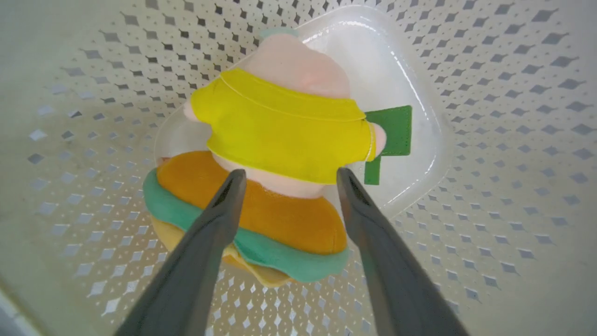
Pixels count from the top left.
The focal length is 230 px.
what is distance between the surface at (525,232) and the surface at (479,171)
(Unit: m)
0.058 metres.
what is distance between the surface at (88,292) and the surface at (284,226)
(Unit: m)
0.109 metres.
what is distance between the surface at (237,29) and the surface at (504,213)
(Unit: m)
0.221 metres.
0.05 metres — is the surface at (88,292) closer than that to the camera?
No.
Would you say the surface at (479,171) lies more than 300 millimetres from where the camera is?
No.
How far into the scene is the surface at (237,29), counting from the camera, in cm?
16.3 centimetres.
